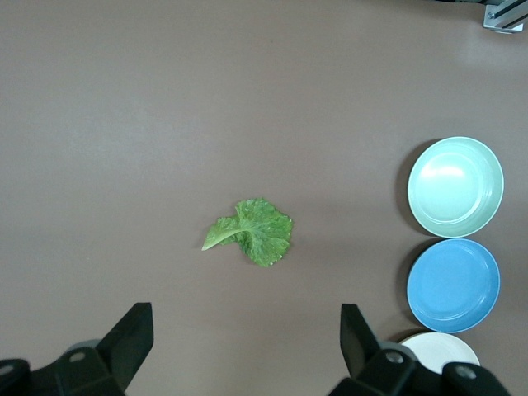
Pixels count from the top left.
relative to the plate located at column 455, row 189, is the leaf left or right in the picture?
left
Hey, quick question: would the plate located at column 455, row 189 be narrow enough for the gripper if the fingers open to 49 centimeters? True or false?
true
